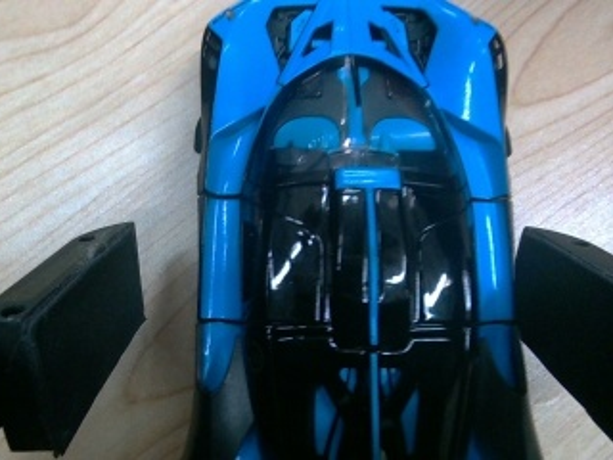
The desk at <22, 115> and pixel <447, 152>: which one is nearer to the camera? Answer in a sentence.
Of the desk at <22, 115> and pixel <447, 152>, the one in front from the camera's view is pixel <447, 152>.
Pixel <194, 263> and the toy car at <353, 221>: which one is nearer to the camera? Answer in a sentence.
Of pixel <194, 263> and the toy car at <353, 221>, the one in front from the camera's view is the toy car at <353, 221>.
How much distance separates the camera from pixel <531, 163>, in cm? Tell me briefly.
Pixel <531, 163> sits 11.4 cm from the camera.
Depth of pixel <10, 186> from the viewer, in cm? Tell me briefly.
From the lens, pixel <10, 186> is about 10.6 cm away.
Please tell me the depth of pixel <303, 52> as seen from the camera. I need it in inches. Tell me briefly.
Pixel <303, 52> sits 3.5 in from the camera.
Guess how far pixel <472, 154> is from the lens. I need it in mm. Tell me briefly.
The range from the camera to pixel <472, 154> is 85 mm.
